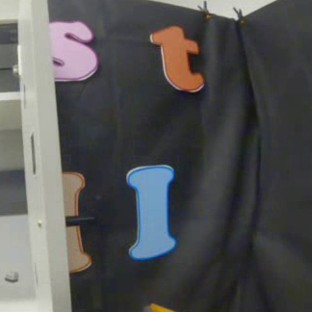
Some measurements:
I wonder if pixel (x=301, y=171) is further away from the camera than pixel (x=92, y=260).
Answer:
Yep
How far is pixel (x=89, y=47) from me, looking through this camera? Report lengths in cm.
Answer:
87 cm
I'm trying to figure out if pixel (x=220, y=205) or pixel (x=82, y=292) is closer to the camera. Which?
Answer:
Pixel (x=82, y=292)
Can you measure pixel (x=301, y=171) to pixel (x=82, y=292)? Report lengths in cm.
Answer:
81 cm
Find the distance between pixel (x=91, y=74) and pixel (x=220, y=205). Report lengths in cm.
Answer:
61 cm
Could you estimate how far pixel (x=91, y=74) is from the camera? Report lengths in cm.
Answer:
87 cm
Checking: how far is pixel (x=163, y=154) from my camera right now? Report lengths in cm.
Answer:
94 cm
